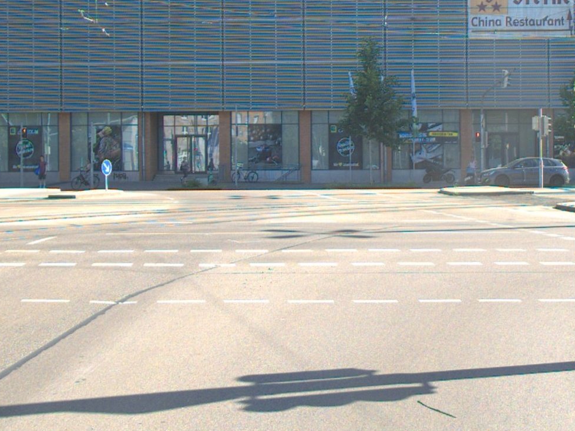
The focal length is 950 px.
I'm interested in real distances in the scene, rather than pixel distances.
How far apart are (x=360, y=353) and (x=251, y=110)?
55.6m

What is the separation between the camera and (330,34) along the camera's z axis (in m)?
62.0

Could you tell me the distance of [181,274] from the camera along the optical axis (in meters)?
12.2

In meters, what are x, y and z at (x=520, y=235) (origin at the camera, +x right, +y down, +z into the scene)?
(4.30, 0.36, 17.35)

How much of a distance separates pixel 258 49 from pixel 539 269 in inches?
2036

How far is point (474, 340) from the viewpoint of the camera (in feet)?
26.3

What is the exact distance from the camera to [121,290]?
427 inches

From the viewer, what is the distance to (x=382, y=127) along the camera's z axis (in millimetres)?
60199

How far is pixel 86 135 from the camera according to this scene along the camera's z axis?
64.6 metres

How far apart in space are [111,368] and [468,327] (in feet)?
11.1

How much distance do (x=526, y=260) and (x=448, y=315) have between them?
4831 millimetres

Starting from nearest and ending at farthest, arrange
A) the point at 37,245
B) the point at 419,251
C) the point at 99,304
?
the point at 99,304
the point at 419,251
the point at 37,245

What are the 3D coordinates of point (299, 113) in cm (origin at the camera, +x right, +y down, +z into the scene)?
(79, -649, 6298)

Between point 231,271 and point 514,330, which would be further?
point 231,271

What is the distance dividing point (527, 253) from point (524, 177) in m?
30.6

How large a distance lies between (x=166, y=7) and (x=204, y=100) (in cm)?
635

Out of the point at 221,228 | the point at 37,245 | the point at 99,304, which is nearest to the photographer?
the point at 99,304

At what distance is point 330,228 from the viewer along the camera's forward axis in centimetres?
1905

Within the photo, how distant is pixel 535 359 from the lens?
7343mm

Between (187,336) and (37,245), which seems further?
(37,245)

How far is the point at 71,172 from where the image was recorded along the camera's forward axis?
2544 inches

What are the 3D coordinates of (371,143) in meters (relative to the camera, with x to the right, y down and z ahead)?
(4.82, -3.92, 54.15)

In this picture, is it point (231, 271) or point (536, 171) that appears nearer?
point (231, 271)
